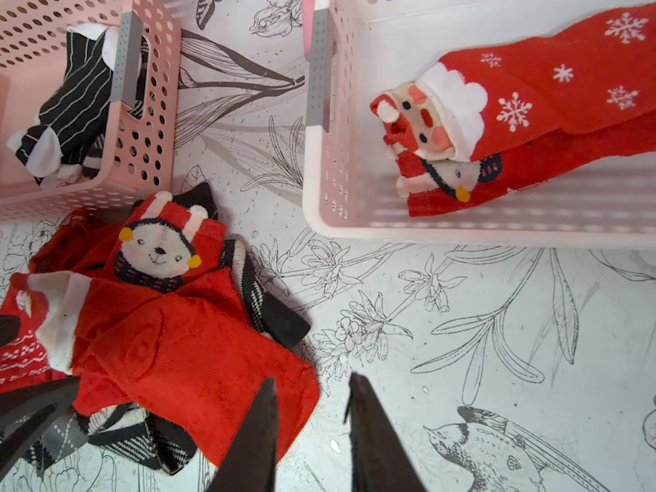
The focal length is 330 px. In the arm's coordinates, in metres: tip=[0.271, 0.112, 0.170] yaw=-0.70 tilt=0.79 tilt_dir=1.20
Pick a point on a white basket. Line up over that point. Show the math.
White basket: pixel (318, 150)
Where the gripper would land: (379, 343)
Error right in the image: about -0.022 m
Error up in the image: about 0.108 m
Image right, in the arm's axes = (cos(yaw), sin(yaw)) = (cos(-0.70), sin(-0.70)) = (0.765, -0.644)
Image up, in the arm's axes = (-sin(yaw), cos(yaw)) = (0.644, 0.765)
Move = error right * image right + error up * image up = -0.022 * (0.765, -0.644) + 0.108 * (0.644, 0.765) = (0.053, 0.097) m
Goal = tip + move = (0.271, 0.112) + (0.053, 0.097) = (0.324, 0.209) m
Distance to move = sqrt(0.053^2 + 0.097^2) = 0.111 m
Lined up to begin with (within 0.02 m)? 0.111 >= 0.02, so no
